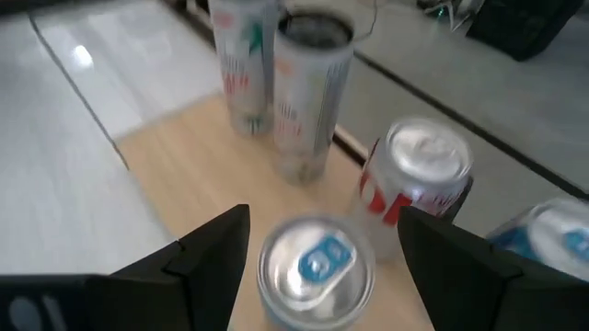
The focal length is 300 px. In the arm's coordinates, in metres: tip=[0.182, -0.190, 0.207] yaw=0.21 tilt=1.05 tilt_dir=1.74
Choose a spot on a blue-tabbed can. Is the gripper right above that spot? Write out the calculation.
Blue-tabbed can: at (316, 269)
Going straight down, the gripper lands at: (314, 255)
Gap right in the image ≈ 0.001 m
Gap up in the image ≈ -0.006 m
Image right, in the arm's axes = (cos(yaw), sin(yaw)) = (cos(0.21), sin(0.21)) = (0.978, 0.208)
Image up, in the arm's axes = (-sin(yaw), cos(yaw)) = (-0.208, 0.978)
Move = gap right × image right + gap up × image up = 0.001 × (0.978, 0.208) + (-0.006) × (-0.208, 0.978) = (0.002, -0.006) m
Target = tip + move = (0.182, -0.190) + (0.002, -0.006) = (0.184, -0.196) m
Distance to move = √(0.002² + (-0.006)²) = 0.006 m
Lined up (within 0.02 m)? 0.006 < 0.02, so yes
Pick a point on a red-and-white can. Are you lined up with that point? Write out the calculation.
Red-and-white can: at (415, 179)
Going straight down, the gripper lands at: (314, 255)
Gap right in the image ≈ 0.066 m
Gap up in the image ≈ 0.056 m
Image right, in the arm's axes = (cos(yaw), sin(yaw)) = (cos(0.21), sin(0.21)) = (0.978, 0.208)
Image up, in the arm's axes = (-sin(yaw), cos(yaw)) = (-0.208, 0.978)
Move = gap right × image right + gap up × image up = 0.066 × (0.978, 0.208) + 0.056 × (-0.208, 0.978) = (0.053, 0.068) m
Target = tip + move = (0.182, -0.190) + (0.053, 0.068) = (0.235, -0.122) m
Distance to move = √(0.053² + 0.068²) = 0.086 m
Lined up (within 0.02 m)? 0.086 ≥ 0.02, so no
